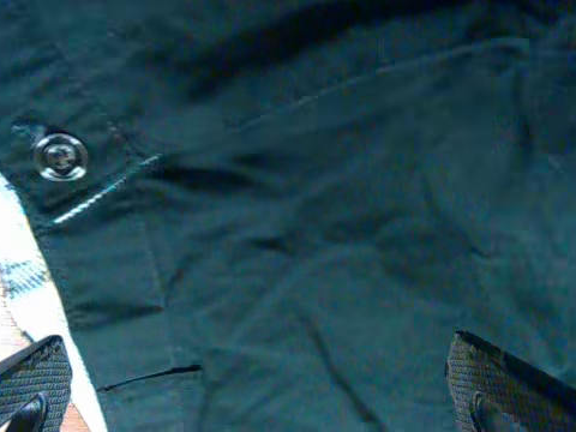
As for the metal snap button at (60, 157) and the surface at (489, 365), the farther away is the metal snap button at (60, 157).
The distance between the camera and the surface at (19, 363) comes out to 73 mm.
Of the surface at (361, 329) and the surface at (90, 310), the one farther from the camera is the surface at (361, 329).
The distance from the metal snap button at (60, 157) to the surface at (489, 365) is 141 mm.
